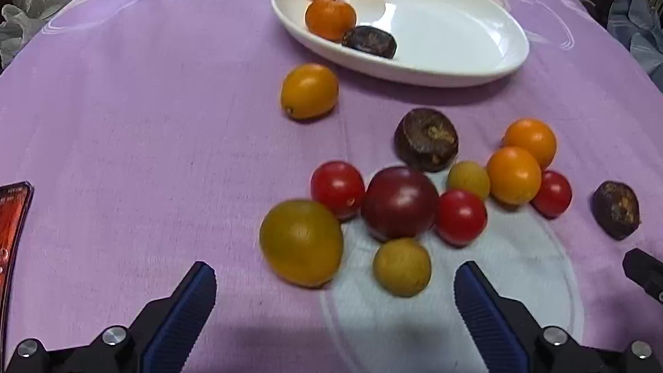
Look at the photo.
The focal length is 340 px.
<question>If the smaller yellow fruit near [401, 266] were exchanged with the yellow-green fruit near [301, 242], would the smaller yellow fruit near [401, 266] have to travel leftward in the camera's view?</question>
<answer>Yes</answer>
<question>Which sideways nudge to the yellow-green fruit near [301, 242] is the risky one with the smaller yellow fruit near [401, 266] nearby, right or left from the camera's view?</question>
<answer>Right</answer>
